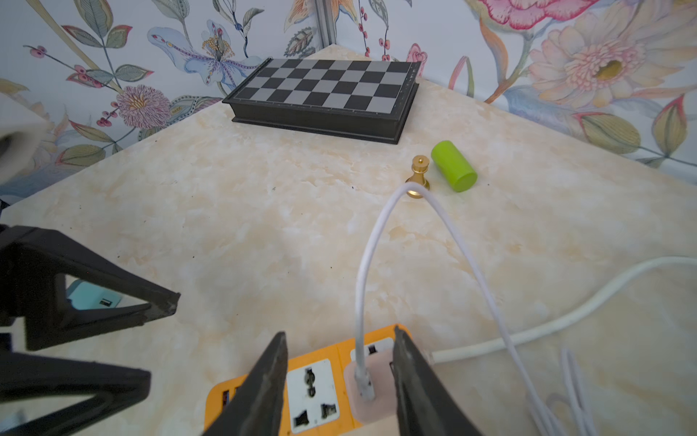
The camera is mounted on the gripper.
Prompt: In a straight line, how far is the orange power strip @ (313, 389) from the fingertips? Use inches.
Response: 4.0 inches

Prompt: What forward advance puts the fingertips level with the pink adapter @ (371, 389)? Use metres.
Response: 0.014 metres

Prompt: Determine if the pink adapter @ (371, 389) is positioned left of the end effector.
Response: No

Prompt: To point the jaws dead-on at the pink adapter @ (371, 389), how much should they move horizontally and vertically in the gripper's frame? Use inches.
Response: Right by 0.6 inches, down by 2.0 inches

